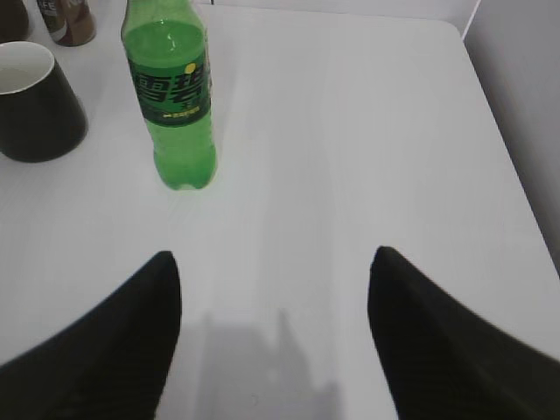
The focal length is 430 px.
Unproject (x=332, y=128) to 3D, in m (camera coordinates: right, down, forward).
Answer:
(0.057, -0.074, 0.481)

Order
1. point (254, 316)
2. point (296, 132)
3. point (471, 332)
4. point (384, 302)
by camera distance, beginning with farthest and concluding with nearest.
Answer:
point (296, 132)
point (254, 316)
point (384, 302)
point (471, 332)

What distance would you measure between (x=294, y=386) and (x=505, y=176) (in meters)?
0.30

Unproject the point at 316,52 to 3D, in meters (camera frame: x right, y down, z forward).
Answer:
(0.045, -0.187, 0.567)

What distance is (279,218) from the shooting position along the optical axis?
0.40m

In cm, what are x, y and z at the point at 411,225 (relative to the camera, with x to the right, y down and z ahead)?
(12.2, 2.9, 40.3)

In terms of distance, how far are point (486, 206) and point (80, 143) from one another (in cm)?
41.5

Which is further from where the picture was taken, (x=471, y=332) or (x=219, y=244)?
(x=219, y=244)

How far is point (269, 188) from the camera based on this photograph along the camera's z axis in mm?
425

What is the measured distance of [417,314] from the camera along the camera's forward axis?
9.2 centimetres

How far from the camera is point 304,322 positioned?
1.128 feet

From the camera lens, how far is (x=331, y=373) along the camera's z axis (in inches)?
12.65

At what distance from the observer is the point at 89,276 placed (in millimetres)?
362

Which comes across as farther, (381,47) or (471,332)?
(381,47)

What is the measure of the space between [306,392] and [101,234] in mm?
223

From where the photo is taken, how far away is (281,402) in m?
0.31

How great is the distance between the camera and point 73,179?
425 mm

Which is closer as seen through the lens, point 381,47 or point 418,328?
point 418,328

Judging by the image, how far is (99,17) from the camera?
1.976 feet

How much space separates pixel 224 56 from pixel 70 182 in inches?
9.86

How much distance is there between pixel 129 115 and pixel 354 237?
0.931ft

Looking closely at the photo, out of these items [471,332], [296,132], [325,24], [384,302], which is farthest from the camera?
[325,24]

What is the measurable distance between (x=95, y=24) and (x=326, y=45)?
0.32 meters
